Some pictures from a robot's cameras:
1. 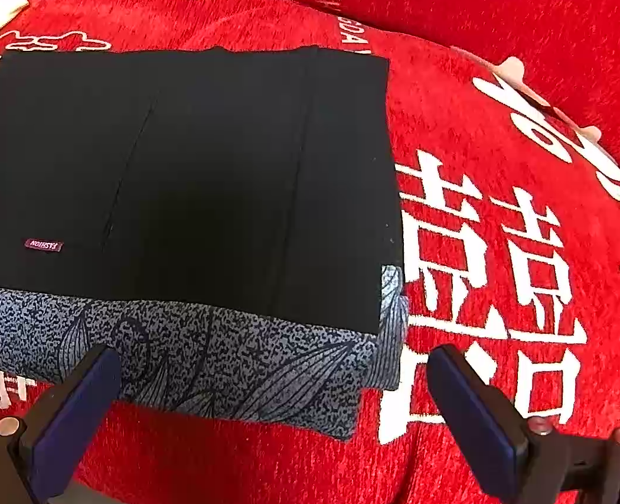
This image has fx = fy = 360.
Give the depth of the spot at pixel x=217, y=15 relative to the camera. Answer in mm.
roughly 362 mm
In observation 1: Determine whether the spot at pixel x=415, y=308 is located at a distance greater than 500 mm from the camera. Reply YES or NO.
NO
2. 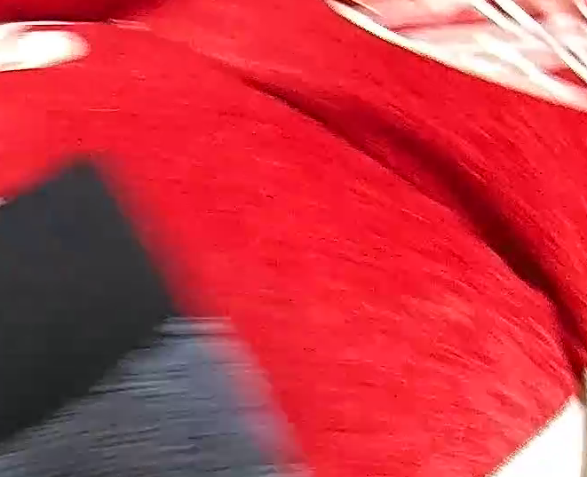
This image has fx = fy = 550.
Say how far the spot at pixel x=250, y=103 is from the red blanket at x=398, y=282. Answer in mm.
roughly 132 mm
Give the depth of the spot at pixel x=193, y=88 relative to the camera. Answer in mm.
roughly 300 mm
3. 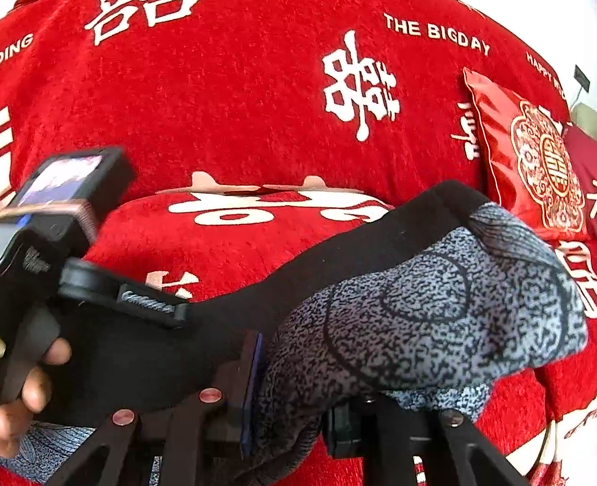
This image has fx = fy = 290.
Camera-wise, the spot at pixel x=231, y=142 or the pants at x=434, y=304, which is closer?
the pants at x=434, y=304
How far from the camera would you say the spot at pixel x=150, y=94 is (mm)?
roughly 390 mm
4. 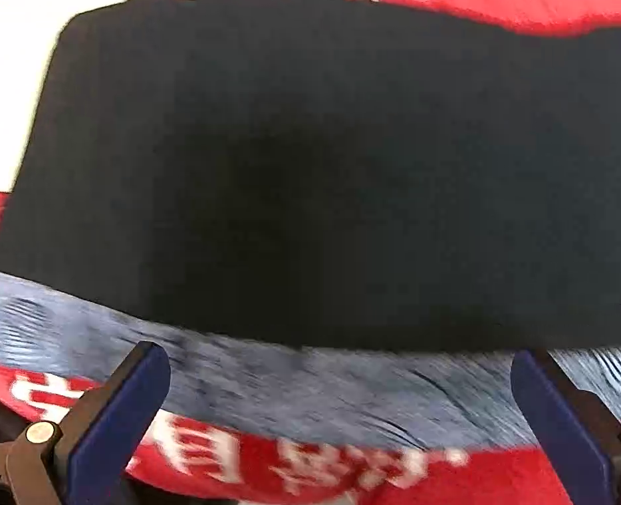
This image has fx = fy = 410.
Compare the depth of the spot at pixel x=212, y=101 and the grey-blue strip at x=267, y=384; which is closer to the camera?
the grey-blue strip at x=267, y=384
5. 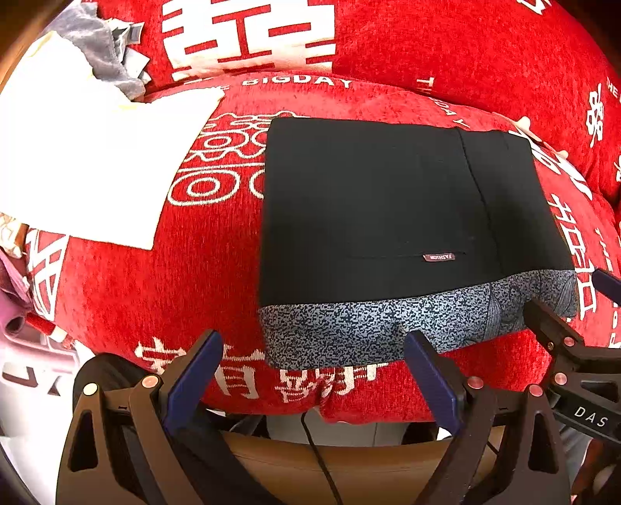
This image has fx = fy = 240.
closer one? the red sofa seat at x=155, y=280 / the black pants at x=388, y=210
the black pants
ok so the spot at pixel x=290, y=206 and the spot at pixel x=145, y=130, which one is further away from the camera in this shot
the spot at pixel x=145, y=130
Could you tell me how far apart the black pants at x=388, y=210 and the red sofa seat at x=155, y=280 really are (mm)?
roughly 207 mm
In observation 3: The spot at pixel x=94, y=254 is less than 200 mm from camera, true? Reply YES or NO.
NO
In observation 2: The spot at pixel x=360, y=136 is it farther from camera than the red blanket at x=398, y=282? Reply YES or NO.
YES
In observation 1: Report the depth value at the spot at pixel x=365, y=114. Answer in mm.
roughly 177 mm
